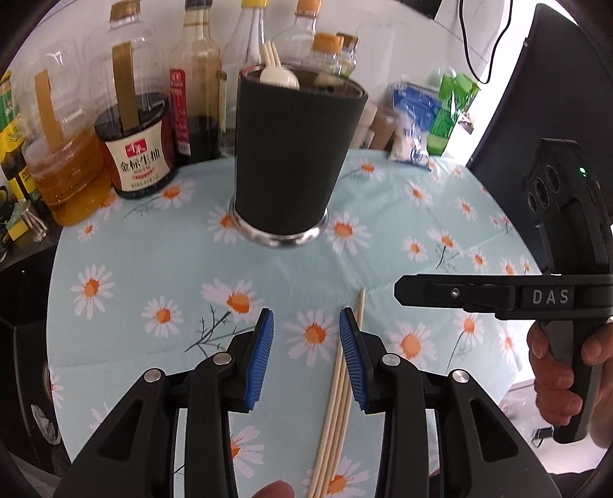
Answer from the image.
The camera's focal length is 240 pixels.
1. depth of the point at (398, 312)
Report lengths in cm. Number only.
23.8
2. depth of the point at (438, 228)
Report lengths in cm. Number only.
33.3
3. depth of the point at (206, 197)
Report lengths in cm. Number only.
27.0
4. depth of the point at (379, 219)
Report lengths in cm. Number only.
31.0
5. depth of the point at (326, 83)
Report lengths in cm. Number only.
18.6
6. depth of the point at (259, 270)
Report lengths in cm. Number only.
23.3
